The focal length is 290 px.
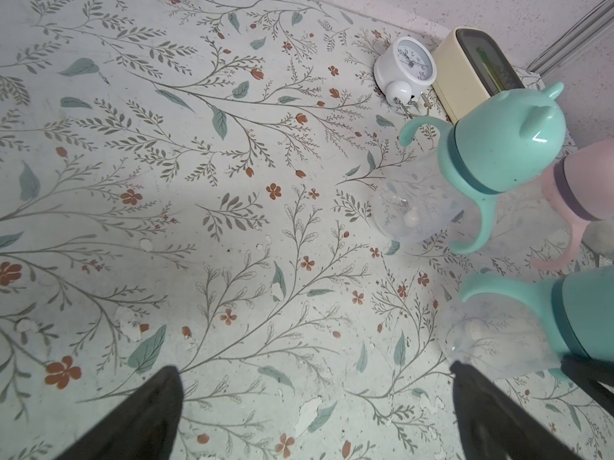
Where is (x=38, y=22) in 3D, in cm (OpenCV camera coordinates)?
(-24.6, -18.1, 27.1)

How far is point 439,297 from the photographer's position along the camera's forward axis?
1.047ft

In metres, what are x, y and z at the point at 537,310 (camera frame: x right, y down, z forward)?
(0.179, 0.058, 0.212)

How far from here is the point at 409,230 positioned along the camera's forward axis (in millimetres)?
303

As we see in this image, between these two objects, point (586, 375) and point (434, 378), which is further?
point (434, 378)

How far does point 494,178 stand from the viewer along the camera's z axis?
199mm

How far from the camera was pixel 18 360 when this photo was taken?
0.20m

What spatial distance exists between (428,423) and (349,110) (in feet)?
1.11

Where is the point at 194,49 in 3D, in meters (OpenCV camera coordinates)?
(-0.124, -0.189, 0.318)

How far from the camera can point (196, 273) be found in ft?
0.81

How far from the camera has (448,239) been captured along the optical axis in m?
0.35

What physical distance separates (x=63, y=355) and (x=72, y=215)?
95mm

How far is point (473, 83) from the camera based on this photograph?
40.4 centimetres

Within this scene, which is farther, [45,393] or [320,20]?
[320,20]

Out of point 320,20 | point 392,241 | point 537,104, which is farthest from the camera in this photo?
point 320,20

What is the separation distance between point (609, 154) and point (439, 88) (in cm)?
26.5

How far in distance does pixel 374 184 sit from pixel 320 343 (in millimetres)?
182

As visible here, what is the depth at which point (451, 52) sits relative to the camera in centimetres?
42.2

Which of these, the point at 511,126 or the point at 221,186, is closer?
the point at 511,126

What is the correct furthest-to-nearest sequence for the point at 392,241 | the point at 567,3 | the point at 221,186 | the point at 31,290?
the point at 567,3, the point at 392,241, the point at 221,186, the point at 31,290

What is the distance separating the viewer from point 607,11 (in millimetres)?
535

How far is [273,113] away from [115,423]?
30.3 cm

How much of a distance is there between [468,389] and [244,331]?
0.19 meters
